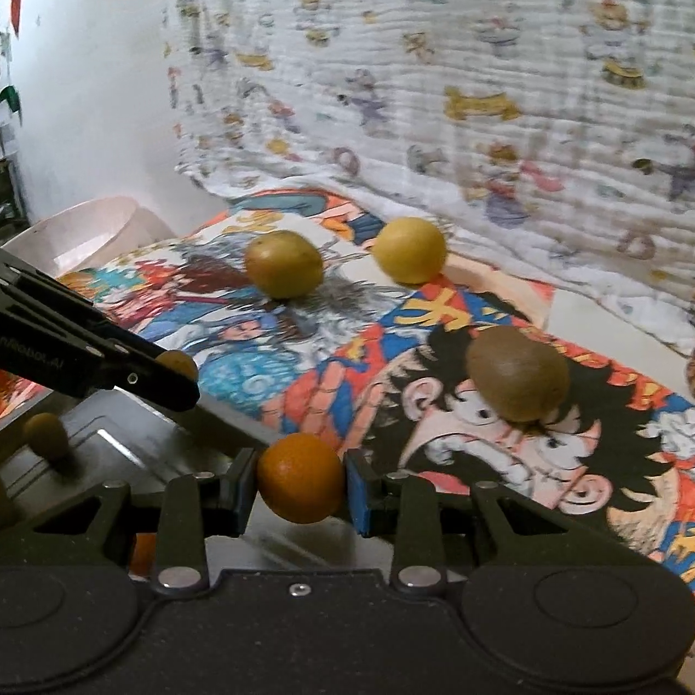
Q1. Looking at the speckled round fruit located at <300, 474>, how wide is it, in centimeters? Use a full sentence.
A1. The speckled round fruit located at <300, 474> has a width of 2.8 centimeters.

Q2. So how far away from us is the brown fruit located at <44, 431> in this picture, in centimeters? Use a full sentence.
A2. In this image, the depth of the brown fruit located at <44, 431> is roughly 19.8 centimeters.

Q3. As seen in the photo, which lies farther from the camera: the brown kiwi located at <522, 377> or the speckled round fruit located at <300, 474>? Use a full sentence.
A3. From the camera's viewpoint, the farther of the brown kiwi located at <522, 377> and the speckled round fruit located at <300, 474> is the brown kiwi.

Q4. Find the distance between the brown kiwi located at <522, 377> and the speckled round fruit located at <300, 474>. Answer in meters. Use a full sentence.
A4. The distance from the brown kiwi located at <522, 377> to the speckled round fruit located at <300, 474> is 0.137 meters.

